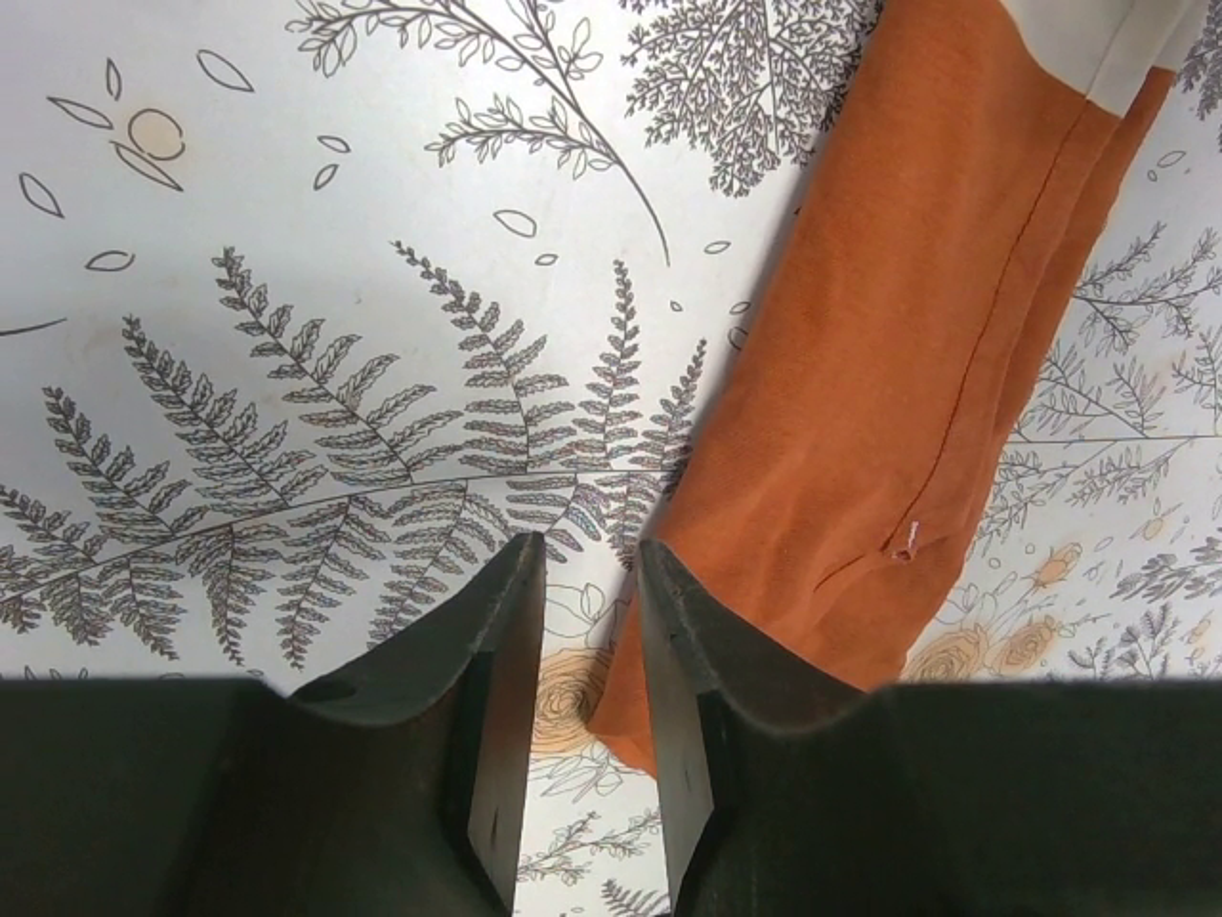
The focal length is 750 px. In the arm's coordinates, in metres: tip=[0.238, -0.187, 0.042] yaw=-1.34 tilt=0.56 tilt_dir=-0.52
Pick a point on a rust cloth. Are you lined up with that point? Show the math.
Rust cloth: pixel (825, 511)
Going straight down, the gripper lands at: (545, 496)
Error right in the picture ≈ 0.068 m
Error up in the picture ≈ -0.011 m
Picture right, in the arm's axes = (cos(yaw), sin(yaw)) = (cos(-1.34), sin(-1.34)) = (0.229, -0.973)
Picture up, in the arm's axes = (-sin(yaw), cos(yaw)) = (0.973, 0.229)
Move = error right × picture right + error up × picture up = 0.068 × (0.229, -0.973) + (-0.011) × (0.973, 0.229) = (0.005, -0.069) m
New position = tip + move = (0.238, -0.187) + (0.005, -0.069) = (0.243, -0.256) m
Length of the move = √(0.005² + (-0.069)²) = 0.069 m
Lined up (within 0.02 m)? 0.069 ≥ 0.02, so no
